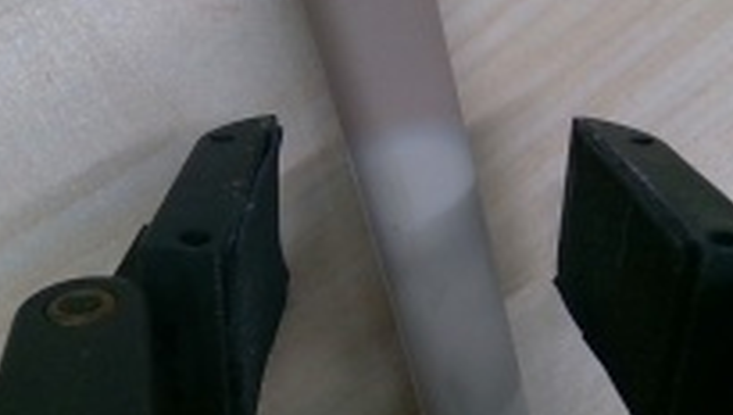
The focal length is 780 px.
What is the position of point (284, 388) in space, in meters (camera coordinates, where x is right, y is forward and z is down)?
(-0.012, 0.116, 0.027)

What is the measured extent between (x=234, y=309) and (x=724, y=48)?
9.1 cm

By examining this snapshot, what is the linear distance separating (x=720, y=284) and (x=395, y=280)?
0.120 feet

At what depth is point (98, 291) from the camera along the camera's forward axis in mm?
73

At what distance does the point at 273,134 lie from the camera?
108 millimetres

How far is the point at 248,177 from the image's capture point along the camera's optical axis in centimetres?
8.6

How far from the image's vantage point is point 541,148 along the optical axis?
0.391 feet

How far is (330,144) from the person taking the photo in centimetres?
11.7

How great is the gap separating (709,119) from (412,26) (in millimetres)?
57

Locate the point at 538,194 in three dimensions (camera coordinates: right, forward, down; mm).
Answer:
(26, 119, -2)

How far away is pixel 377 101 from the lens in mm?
92

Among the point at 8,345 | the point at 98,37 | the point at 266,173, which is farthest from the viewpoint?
the point at 98,37

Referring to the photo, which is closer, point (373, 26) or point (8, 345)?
point (8, 345)

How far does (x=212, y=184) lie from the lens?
84 millimetres

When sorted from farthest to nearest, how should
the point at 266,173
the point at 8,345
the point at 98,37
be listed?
the point at 98,37, the point at 266,173, the point at 8,345

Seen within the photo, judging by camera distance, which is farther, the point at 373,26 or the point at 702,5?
the point at 702,5

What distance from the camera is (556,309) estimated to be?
119 mm

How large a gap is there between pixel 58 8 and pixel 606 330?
0.09 m

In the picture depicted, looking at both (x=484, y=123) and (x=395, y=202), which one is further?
(x=484, y=123)

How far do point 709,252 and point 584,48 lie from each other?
56mm

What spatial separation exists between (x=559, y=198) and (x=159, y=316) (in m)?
0.07

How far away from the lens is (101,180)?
115 millimetres

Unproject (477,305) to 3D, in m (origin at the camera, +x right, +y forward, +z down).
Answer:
(0.013, 0.093, 0.012)
